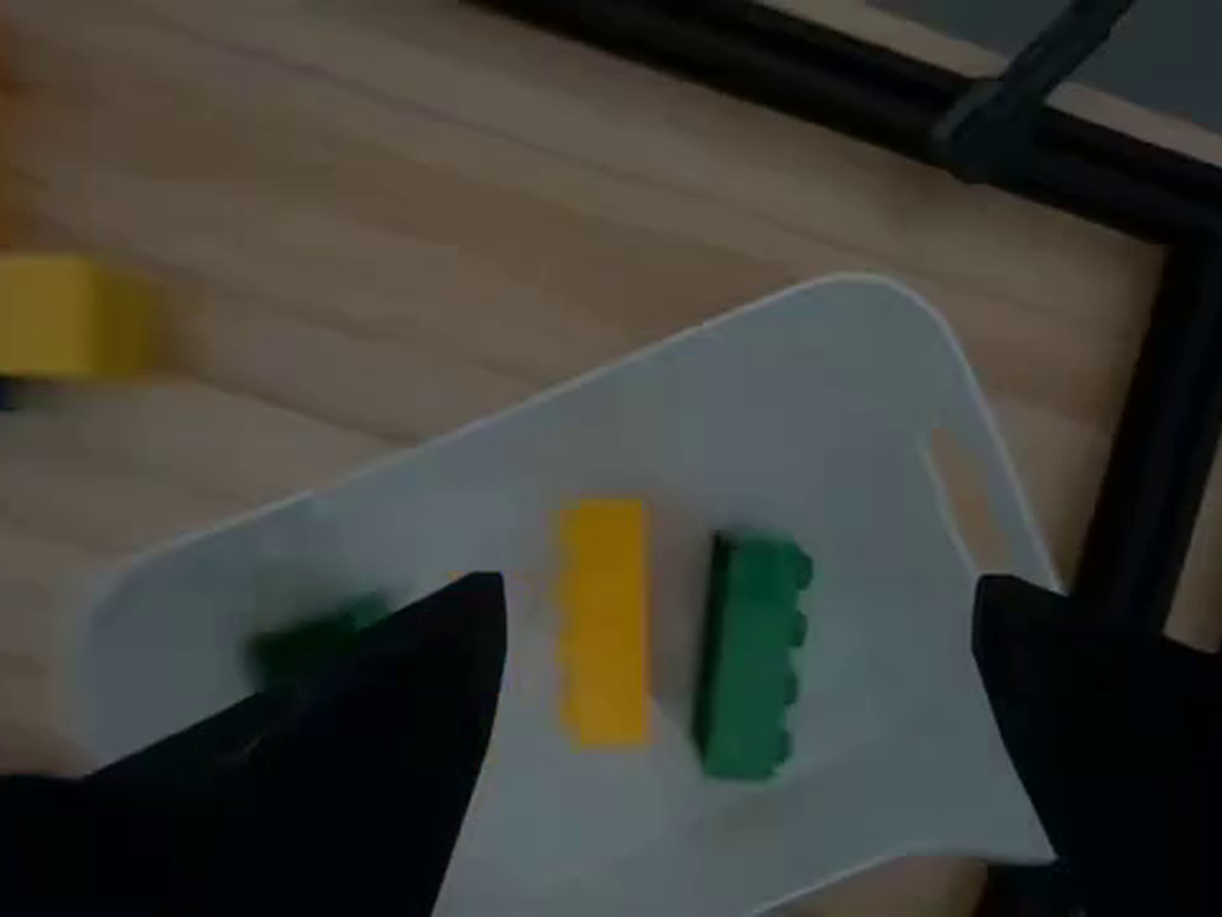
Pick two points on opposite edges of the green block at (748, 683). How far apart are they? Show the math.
Actual size ≈ 6.3 cm
Opposite edges: (737, 777), (766, 539)
Apparent size = √((766 - 737)² + (777 - 539)²) = 240 px
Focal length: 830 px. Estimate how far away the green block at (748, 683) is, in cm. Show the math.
Depth = focal length · actual size / apparent size = 830 · 6.3 / 240 = 21.8 cm
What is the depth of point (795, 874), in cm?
21.9
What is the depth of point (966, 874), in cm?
25.7
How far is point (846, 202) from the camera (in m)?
0.254
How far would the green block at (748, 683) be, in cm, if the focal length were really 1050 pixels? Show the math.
Depth = focal length · actual size / apparent size = 1050 · 6.3 / 240 = 27.6 cm
